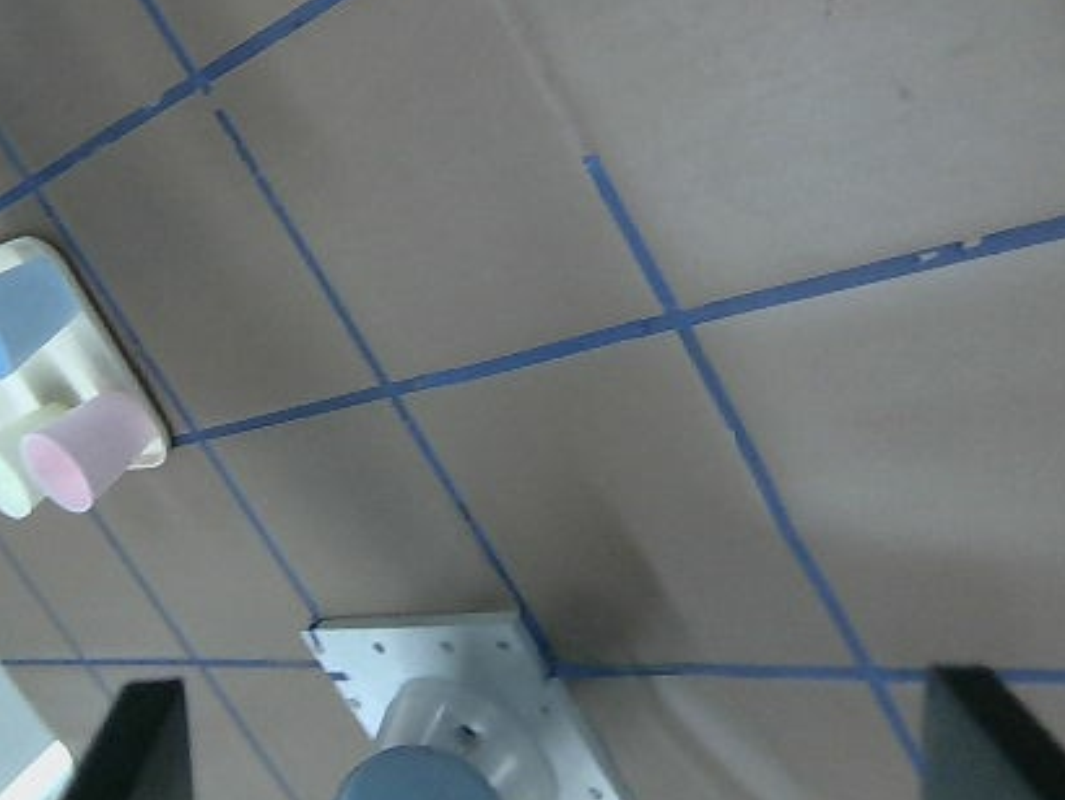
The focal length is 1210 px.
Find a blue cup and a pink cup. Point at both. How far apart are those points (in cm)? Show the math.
Blue cup: pixel (19, 310), depth ≈ 92.0 cm
Pink cup: pixel (76, 458), depth ≈ 94.2 cm
Offset in the image plane ≈ 12.2 cm
Depth offset = 94.2 - 92.0 = 2.2 cm
Distance = sqrt(offset in the image plane^2 + depth offset^2) = sqrt(12.2^2 + 2.2^2) = 12.4 cm
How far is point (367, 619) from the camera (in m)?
0.970
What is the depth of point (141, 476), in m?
1.070
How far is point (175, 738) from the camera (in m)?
0.140
